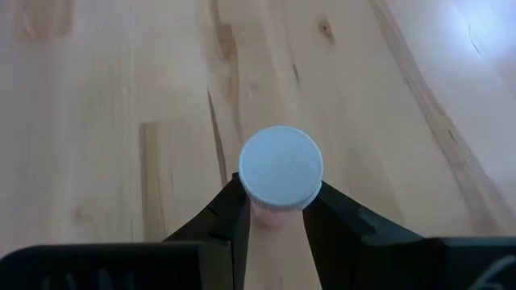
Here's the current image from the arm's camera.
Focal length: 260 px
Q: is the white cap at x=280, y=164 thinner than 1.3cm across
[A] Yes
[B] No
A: B
